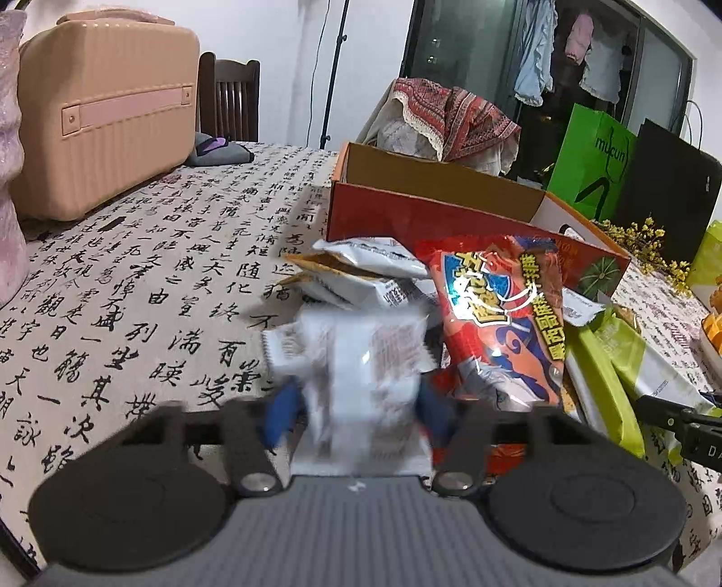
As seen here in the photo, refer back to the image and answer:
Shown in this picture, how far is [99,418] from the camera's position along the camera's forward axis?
12.9cm

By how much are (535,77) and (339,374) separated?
2875 mm

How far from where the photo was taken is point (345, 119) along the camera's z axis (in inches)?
65.39

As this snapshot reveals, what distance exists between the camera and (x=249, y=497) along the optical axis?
55 millimetres

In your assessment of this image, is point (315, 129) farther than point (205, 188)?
Yes

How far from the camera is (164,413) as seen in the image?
0.264ft

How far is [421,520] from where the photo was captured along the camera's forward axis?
0.050 metres

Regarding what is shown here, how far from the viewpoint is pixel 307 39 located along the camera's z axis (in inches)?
56.22

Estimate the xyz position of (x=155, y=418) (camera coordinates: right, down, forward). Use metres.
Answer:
(-0.057, 0.033, 0.079)

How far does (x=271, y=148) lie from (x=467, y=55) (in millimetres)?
1748

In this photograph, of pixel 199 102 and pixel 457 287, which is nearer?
pixel 457 287

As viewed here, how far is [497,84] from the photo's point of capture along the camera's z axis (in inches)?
66.12

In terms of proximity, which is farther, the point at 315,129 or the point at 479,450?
the point at 315,129

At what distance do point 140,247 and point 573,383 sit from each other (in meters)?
0.371

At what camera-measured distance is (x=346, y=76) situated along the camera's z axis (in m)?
1.516

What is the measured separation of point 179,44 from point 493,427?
54.5 centimetres

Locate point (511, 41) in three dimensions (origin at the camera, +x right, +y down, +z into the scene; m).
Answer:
(0.947, -1.604, 1.469)
